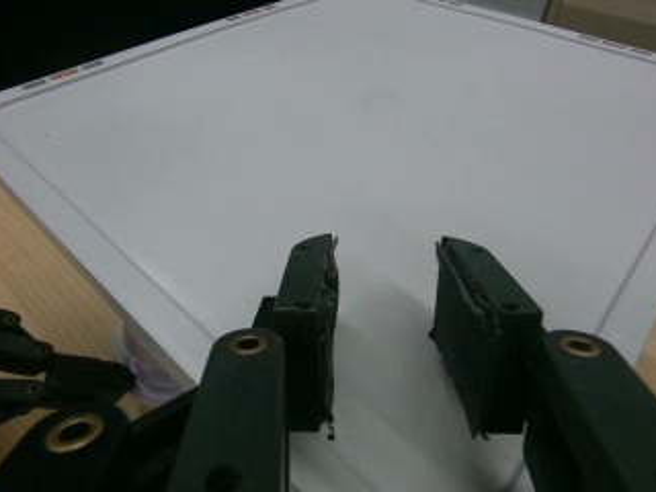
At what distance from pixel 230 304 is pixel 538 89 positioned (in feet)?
0.53

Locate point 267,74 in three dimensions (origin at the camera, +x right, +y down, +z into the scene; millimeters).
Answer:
(-27, -78, 204)

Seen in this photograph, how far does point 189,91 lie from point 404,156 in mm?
101

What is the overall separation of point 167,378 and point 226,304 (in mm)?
181

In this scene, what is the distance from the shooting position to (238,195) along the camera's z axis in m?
0.14

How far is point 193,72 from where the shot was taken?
20.7cm

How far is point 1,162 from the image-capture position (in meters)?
0.16

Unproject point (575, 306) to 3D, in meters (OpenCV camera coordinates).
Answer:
(0.061, 0.015, 0.108)

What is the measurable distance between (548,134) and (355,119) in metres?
0.07

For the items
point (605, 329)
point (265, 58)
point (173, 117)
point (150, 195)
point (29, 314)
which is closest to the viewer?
point (605, 329)

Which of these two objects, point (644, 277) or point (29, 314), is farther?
point (29, 314)

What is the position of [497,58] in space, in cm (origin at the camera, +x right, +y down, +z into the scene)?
(8.2, -9.1, 21.2)

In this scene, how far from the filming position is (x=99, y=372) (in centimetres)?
23.9

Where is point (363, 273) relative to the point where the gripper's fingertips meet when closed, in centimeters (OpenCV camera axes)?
(-0.4, 0.1, 0.6)

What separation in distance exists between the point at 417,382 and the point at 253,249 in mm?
59

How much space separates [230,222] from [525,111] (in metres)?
0.13

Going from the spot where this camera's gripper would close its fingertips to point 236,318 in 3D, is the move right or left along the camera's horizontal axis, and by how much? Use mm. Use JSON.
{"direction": "left", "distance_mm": 36}

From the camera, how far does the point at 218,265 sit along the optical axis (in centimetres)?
12.2

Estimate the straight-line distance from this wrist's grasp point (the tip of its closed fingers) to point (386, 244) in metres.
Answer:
0.01

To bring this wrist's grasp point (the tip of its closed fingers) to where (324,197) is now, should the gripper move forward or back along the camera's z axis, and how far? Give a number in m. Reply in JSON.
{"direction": "forward", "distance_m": 0.029}

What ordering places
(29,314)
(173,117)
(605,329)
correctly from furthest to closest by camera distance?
(29,314)
(173,117)
(605,329)

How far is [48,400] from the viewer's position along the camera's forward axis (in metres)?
0.22

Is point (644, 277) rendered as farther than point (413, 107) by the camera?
No

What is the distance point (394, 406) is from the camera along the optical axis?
91 millimetres

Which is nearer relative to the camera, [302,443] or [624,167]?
[302,443]

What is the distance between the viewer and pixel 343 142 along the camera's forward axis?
0.16 meters

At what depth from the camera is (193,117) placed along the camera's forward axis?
0.18 meters
